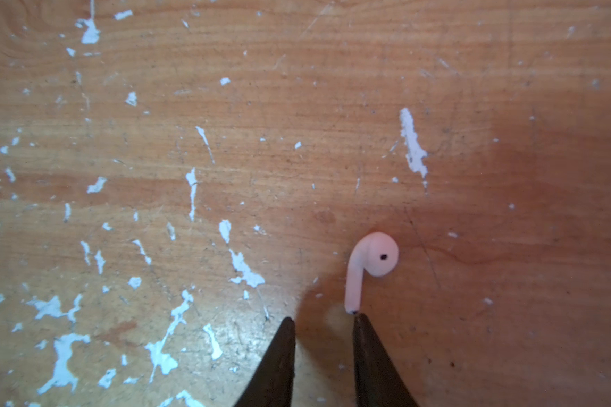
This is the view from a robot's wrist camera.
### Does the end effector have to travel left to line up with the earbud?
No

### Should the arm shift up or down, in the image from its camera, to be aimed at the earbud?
Up

